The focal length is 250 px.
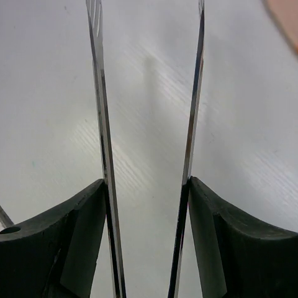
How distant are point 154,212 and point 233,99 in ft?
0.479

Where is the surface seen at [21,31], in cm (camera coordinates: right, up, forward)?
(-16.1, 14.8, 31.3)

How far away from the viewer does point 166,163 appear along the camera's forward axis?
0.264 m

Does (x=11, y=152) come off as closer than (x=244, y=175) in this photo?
No

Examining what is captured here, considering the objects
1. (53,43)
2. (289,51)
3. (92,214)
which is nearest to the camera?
(92,214)

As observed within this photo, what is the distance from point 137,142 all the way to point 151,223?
8.8 cm

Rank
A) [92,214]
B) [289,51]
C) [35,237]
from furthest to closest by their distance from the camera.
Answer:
1. [289,51]
2. [92,214]
3. [35,237]

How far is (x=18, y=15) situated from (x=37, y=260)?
348 mm

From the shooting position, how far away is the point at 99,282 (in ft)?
0.905

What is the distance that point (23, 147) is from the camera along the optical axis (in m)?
0.305

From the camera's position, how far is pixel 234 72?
0.251m

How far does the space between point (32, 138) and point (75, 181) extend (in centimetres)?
7.8

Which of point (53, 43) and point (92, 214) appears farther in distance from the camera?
point (53, 43)

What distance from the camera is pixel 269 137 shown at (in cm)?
24.1

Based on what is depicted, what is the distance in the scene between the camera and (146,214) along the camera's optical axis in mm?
267

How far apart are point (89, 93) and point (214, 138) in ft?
0.493

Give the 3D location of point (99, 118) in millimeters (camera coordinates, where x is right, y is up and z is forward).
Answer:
(-56, 35, 283)

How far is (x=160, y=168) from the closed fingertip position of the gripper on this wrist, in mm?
117

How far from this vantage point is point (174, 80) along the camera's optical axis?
0.265m

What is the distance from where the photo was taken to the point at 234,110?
250 mm

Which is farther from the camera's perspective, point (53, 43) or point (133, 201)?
point (53, 43)

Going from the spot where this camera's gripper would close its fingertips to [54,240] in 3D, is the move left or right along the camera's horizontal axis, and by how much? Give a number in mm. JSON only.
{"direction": "left", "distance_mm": 28}

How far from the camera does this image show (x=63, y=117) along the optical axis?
29.4 centimetres

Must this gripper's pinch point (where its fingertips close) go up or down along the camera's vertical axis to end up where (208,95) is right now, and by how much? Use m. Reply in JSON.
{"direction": "up", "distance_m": 0.076}

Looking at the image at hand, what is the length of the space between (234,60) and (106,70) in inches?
5.55

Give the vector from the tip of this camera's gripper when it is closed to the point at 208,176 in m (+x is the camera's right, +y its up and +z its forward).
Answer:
(0.062, -0.008, 0.104)

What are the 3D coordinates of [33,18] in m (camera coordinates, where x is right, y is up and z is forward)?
(-0.145, 0.163, 0.310)
